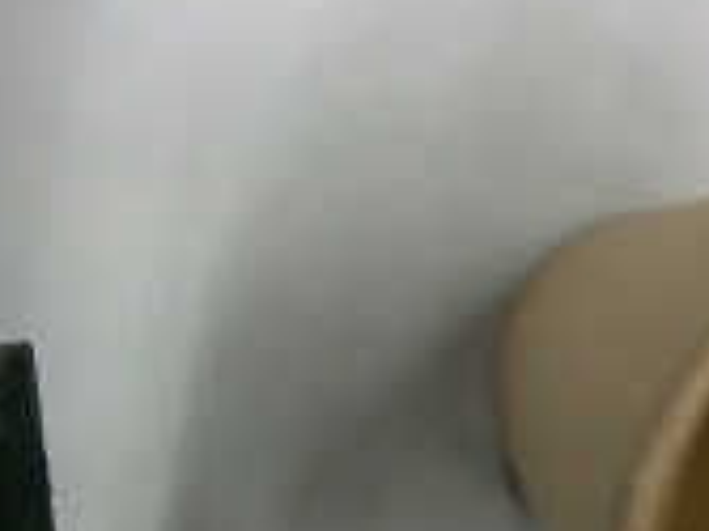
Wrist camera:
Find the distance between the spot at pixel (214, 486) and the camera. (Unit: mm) I'd say 137 mm.
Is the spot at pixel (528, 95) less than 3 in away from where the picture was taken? no
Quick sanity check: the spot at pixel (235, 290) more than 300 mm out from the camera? no
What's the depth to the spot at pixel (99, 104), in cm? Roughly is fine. Maybe 13 cm.
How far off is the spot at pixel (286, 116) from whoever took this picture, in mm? Looks like 133 mm.
